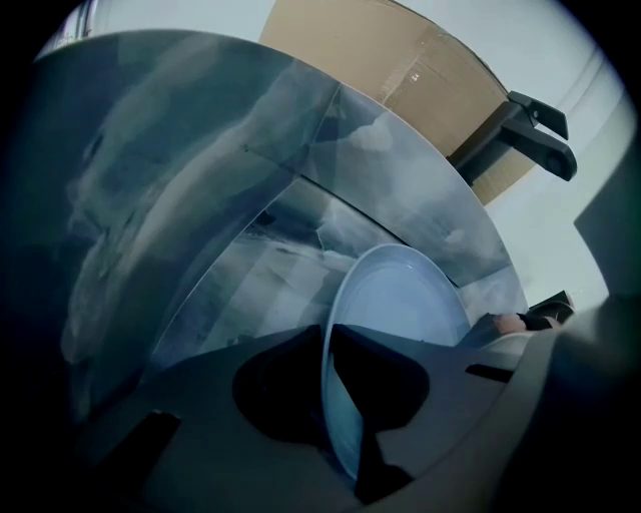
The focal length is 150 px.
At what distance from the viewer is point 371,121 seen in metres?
0.126

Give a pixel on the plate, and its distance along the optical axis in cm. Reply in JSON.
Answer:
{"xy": [401, 302], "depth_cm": 15.4}

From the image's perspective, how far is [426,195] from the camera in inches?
6.55

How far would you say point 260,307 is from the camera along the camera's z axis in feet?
0.334

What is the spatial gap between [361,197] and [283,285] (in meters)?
0.157

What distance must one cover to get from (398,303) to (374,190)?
0.143 m

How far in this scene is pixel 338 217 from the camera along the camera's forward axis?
0.629 ft

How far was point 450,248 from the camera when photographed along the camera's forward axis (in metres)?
0.209

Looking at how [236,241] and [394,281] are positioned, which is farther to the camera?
[394,281]

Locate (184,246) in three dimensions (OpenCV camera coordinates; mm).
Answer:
(-69, -3, 61)

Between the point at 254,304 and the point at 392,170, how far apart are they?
199 millimetres

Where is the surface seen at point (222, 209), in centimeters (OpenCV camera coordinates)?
(-5.9, -2.6, 7.9)

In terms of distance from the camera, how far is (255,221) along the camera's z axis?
0.134 m

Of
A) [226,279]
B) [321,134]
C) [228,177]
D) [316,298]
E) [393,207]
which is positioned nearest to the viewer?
[228,177]

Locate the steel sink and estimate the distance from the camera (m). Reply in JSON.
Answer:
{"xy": [200, 200], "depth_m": 0.057}

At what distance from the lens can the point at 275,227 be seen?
141 mm

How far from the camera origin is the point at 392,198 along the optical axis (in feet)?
0.613

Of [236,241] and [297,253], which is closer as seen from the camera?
[236,241]

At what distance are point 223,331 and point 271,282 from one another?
50 mm
